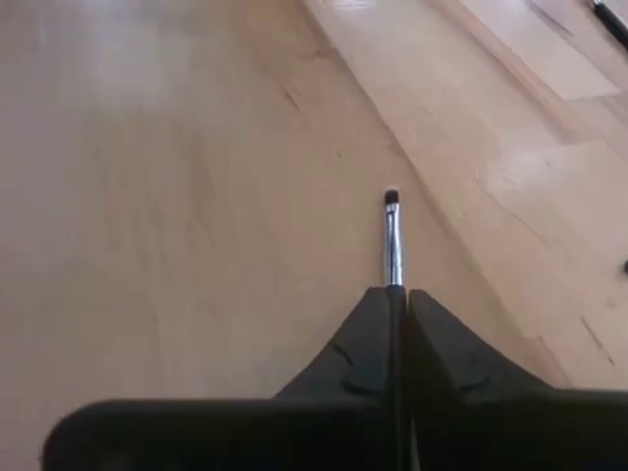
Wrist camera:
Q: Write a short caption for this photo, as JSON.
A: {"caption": "A dark gripper over a small brush on a wood-look surface"}
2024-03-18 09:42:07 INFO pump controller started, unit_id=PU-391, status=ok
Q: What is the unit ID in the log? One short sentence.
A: The unit ID is PU-391.
Q: Which is closer: pixel column 321, row 373, the thin makeup brush near column 393, row 242?
A: Pixel column 321, row 373.
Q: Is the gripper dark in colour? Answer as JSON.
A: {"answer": "yes"}
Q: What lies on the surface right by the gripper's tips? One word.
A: Brush
